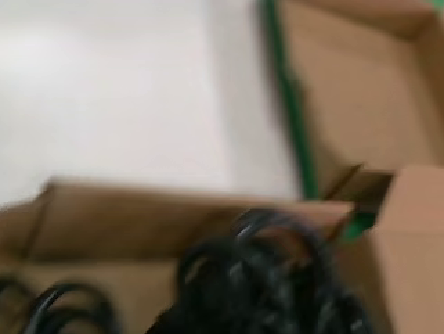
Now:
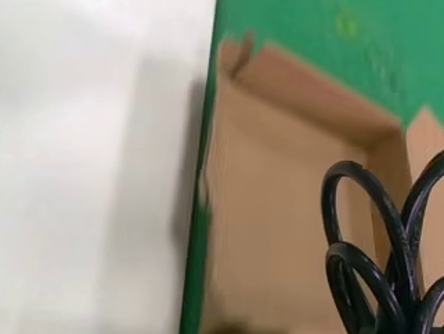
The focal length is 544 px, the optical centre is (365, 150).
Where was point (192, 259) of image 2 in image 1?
[295, 138]
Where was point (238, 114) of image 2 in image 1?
[296, 19]
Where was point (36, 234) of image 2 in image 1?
[170, 128]
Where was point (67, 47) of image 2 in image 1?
out of view
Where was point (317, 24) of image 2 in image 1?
out of view
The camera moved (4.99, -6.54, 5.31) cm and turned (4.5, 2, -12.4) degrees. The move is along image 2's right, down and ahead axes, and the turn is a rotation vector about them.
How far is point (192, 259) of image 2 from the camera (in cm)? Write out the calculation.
Same point in image 1: (295, 138)
Lens distortion: small
Without the rotation = (295, 138) rotated by (-4.5, -2, 12.4) degrees = (275, 164)
Parallax in y = 164 − 259 = -95 px
Pixels from centre = 164 − 150 = 14 px
Depth = (focal length × move down − pixels from centre × move ahead) ÷ parallax = (544 × (-6.54) − 14 × 5.31) ÷ (-95) = (-3557.76 − 74.34) ÷ (-95) = -3632.1 ÷ (-95) = 38.2 cm
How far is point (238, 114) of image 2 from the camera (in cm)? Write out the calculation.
Same point in image 1: (296, 19)
Lens distortion: small
Without the rotation = (296, 19) rotated by (-4.5, -2, 12.4) degrees = (303, 49)
Parallax in x = 303 − 238 = 65 px
Pixels from centre = 303 − 365 = -62 px
Depth = (focal length × move right − pixels from centre × move ahead) ÷ parallax = (544 × 4.99 − (-62) × 5.31) ÷ 65 = (2714.56 − (-329.22)) ÷ 65 = 3043.78 ÷ 65 = 46.8 cm
